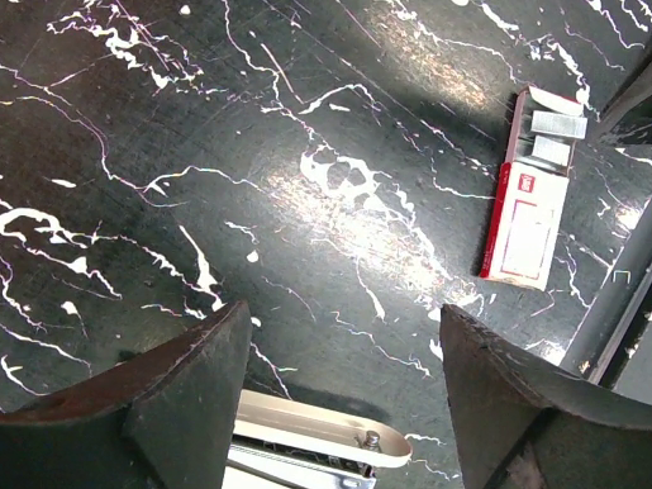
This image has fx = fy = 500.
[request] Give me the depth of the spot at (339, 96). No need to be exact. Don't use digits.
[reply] twenty-six centimetres
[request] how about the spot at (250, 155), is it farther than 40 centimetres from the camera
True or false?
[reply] false
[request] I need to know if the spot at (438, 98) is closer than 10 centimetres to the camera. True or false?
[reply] false
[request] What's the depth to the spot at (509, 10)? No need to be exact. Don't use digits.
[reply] twenty-eight centimetres
